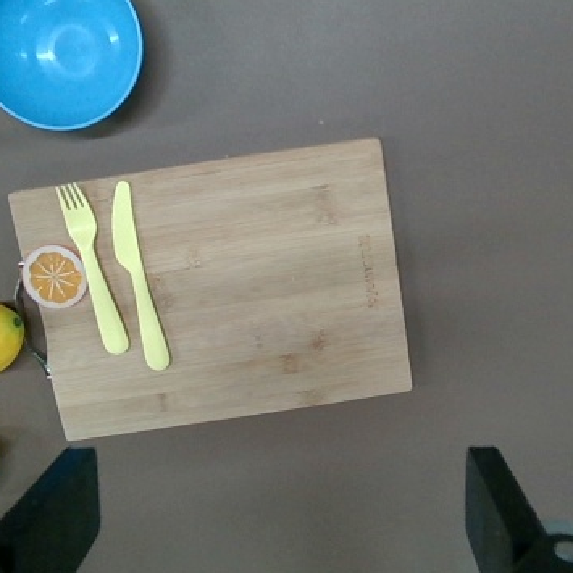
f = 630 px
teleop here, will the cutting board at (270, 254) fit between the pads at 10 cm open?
No
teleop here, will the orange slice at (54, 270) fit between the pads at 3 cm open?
No
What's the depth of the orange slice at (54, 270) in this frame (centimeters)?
It's 55 cm away.
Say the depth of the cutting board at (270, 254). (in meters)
0.56 m or so.
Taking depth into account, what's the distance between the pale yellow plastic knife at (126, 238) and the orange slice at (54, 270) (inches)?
Estimated: 3 in.
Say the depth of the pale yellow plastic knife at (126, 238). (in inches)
I'd estimate 22 in.
